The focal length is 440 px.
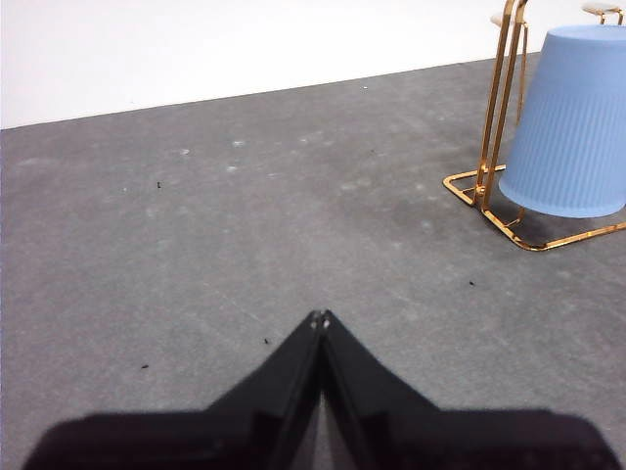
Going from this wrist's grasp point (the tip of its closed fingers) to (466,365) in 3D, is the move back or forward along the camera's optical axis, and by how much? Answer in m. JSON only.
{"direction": "forward", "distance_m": 0.118}

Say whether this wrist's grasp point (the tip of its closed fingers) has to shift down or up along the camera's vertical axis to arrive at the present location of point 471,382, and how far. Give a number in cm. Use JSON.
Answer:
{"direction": "down", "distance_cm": 5.3}

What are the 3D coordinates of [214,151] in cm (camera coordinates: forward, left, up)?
(51.9, 12.3, 9.8)

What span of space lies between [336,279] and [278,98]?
43.0 centimetres

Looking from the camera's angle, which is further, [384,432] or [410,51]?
[410,51]

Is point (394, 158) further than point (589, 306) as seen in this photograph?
Yes

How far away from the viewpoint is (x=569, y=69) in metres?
0.26

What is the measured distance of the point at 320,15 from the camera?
666 millimetres

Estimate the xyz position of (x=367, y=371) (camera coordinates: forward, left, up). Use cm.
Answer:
(9.2, -1.0, -2.8)

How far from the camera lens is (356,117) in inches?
23.03

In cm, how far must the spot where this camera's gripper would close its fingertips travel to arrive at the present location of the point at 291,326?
15.6

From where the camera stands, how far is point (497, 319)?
0.28 m

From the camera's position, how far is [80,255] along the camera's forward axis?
36.2 cm

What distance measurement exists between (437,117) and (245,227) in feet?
1.03

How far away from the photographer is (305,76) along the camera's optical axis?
71.0 cm

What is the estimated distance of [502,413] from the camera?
0.06m

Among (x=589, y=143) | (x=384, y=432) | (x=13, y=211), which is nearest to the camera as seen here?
(x=384, y=432)

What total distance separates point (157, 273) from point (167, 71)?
0.42 m

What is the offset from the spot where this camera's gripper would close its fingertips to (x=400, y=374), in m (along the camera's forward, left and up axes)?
(0.117, -0.045, -0.051)

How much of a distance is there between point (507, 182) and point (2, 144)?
606 millimetres

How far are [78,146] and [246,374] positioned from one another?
43.6 centimetres

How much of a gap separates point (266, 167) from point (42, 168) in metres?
0.26

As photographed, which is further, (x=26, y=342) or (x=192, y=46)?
(x=192, y=46)

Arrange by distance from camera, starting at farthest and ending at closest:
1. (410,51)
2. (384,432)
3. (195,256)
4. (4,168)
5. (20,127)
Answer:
(410,51) → (20,127) → (4,168) → (195,256) → (384,432)

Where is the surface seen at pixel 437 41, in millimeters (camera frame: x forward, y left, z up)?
(745, -196, 323)

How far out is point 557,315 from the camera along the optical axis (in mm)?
278

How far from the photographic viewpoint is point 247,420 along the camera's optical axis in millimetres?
55
